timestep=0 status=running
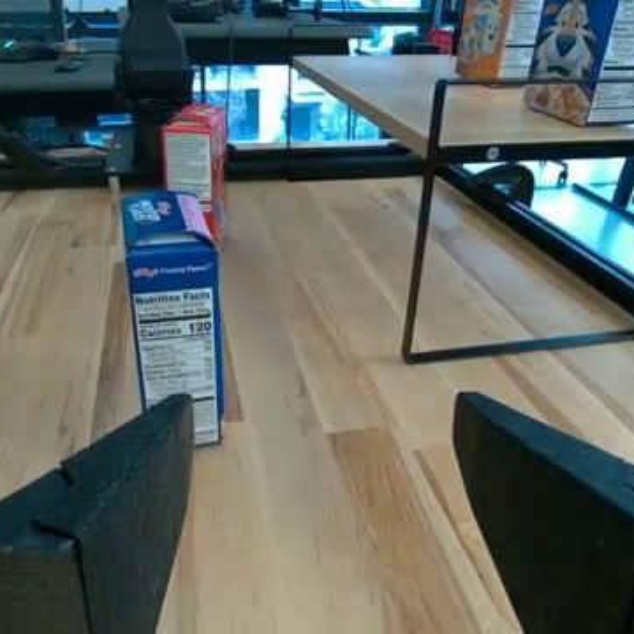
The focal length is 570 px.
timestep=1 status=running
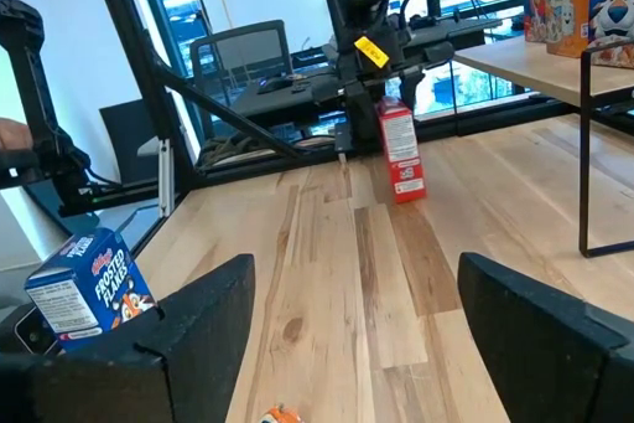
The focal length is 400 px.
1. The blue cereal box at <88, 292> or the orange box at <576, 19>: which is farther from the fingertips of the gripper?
The orange box
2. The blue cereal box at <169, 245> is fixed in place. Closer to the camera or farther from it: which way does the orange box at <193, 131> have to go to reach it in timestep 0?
Closer
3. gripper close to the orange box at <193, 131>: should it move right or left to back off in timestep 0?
Right
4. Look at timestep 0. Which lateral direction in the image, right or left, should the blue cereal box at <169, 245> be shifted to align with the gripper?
Right
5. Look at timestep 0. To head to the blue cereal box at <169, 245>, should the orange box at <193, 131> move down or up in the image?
Down
